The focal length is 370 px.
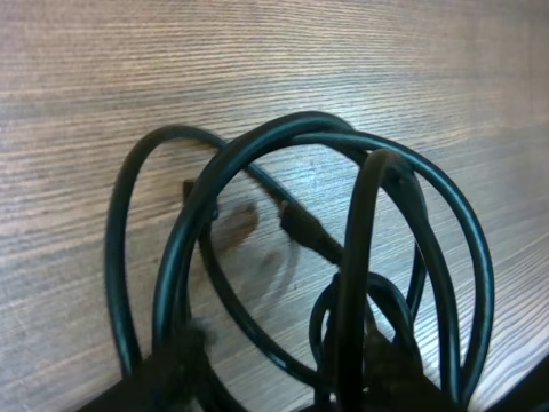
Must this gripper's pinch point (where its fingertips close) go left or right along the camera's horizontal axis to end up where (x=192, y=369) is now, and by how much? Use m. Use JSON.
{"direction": "left", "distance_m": 0.021}

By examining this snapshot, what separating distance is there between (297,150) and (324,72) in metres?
0.051

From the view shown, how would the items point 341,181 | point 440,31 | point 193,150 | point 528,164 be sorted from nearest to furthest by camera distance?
point 193,150
point 341,181
point 440,31
point 528,164

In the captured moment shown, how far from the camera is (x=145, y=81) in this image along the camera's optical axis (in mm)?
166

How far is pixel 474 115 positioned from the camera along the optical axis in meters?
0.305

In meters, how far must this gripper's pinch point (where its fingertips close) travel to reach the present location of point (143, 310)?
0.098

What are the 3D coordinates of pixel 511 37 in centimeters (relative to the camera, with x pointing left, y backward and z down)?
(-21.8, -33.2, -15.5)

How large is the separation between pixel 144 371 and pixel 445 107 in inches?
11.33

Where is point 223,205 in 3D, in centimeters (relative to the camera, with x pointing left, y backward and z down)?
(2.6, -18.9, 0.0)

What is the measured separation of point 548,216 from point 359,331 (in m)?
0.412

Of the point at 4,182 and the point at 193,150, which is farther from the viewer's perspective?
the point at 193,150

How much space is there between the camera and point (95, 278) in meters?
0.159

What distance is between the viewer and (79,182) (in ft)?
0.507

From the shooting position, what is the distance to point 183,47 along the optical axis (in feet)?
0.573

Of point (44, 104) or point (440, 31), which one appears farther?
point (440, 31)

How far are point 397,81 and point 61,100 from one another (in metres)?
0.204

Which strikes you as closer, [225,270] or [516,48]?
[225,270]

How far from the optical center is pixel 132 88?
0.537 ft

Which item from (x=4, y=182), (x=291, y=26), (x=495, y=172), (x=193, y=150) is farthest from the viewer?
(x=495, y=172)

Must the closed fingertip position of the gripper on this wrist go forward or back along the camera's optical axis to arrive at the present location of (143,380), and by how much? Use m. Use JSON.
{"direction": "back", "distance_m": 0.032}

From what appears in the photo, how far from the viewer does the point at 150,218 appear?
0.558 ft

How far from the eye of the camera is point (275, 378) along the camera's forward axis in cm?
21.0

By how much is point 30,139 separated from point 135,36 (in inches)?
2.43

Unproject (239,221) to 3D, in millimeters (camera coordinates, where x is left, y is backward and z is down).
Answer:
(18, -194, 8)

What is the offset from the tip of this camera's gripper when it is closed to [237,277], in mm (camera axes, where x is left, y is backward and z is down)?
(21, -100, 3)

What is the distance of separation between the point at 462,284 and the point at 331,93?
0.202m

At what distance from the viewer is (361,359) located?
8.7 cm
